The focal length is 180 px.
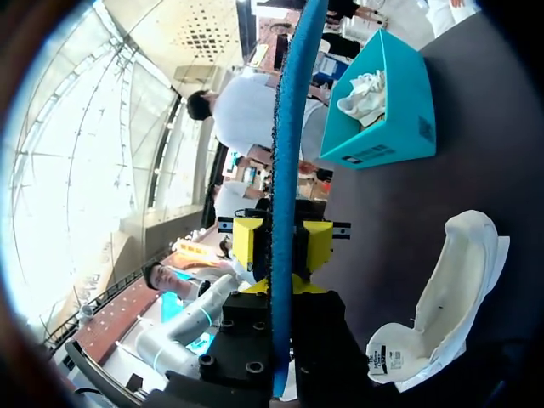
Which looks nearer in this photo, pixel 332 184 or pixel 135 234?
pixel 332 184

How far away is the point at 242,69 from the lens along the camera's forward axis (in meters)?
4.615

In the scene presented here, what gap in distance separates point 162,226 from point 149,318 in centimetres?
377.8

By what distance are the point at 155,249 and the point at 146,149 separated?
3.265 metres

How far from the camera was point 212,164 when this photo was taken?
681.6cm

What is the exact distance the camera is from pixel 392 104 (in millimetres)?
219

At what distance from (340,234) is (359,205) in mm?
402

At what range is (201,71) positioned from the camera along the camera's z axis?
4226 millimetres

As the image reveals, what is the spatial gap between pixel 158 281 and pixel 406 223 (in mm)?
1187

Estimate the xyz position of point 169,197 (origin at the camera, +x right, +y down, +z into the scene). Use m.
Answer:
(-4.035, -0.403, 5.358)

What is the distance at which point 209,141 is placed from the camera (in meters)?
6.174

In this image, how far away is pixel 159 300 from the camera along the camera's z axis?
100.43 inches

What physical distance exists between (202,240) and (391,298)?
21.659ft

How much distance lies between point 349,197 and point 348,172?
11.2 cm

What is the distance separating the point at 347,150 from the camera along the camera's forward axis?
0.413m

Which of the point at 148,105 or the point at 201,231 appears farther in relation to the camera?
the point at 201,231

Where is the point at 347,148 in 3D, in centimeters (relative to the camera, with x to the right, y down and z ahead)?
(15.4, -14.9, 40.3)

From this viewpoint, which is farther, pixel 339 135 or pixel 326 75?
pixel 326 75

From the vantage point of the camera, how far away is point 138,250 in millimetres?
4048

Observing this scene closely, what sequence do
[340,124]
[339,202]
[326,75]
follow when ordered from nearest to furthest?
[340,124] → [339,202] → [326,75]

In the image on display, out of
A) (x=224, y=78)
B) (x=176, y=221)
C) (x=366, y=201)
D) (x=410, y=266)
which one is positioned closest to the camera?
(x=410, y=266)

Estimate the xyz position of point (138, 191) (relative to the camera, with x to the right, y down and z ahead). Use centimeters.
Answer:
(-429.4, -51.5, 398.3)

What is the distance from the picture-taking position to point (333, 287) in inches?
22.25
